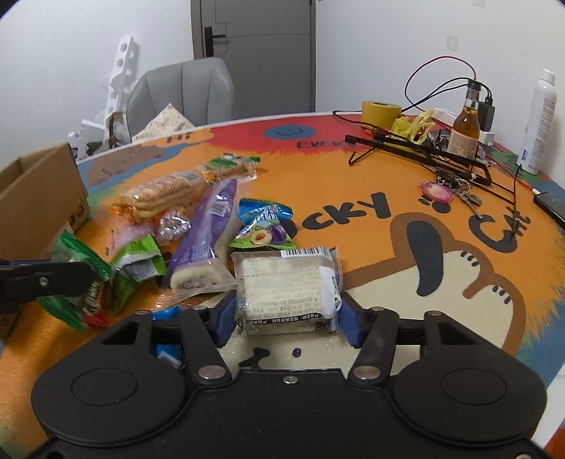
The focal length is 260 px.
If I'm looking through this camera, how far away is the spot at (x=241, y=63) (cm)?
Around 158.8 cm.

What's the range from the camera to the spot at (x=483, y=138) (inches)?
Around 18.5 in.

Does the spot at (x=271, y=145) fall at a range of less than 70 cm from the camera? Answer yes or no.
Yes.

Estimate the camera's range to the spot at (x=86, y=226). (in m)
Around 0.250 m.

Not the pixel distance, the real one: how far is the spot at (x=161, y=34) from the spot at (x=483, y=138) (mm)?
Around 1948 mm.

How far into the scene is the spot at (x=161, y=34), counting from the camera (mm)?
Around 1275 mm.

